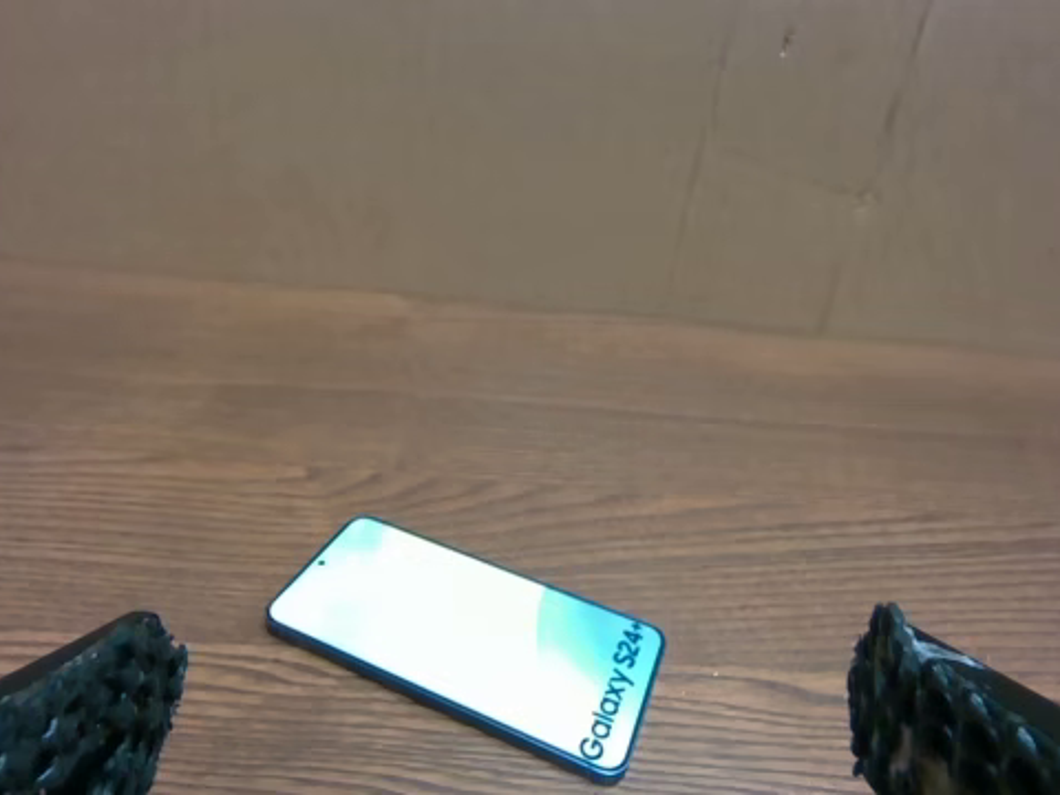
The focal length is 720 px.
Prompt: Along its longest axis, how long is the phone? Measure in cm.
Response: Maybe 15.6 cm.

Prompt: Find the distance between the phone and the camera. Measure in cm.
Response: It's roughly 28.9 cm from the lens.

